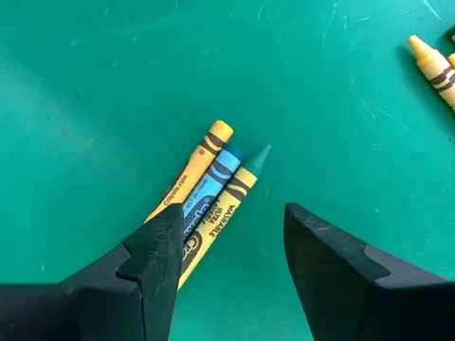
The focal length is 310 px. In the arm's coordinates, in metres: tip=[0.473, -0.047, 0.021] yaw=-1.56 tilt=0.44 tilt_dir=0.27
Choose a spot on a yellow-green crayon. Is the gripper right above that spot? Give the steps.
Yellow-green crayon: at (222, 211)
Going straight down, the gripper lands at: (240, 216)
Gap right in the picture ≈ -0.007 m
Gap up in the picture ≈ 0.003 m
Picture right, in the arm's axes = (cos(yaw), sin(yaw)) = (cos(-1.56), sin(-1.56)) = (0.011, -1.000)
Picture up, in the arm's axes = (-sin(yaw), cos(yaw)) = (1.000, 0.011)
Move = gap right × picture right + gap up × picture up = -0.007 × (0.011, -1.000) + 0.003 × (1.000, 0.011) = (0.003, 0.007) m
New position = tip + move = (0.473, -0.047) + (0.003, 0.007) = (0.476, -0.040) m
Length of the move = √(0.003² + 0.007²) = 0.008 m
Lined up (within 0.02 m)? 0.008 < 0.02, so yes
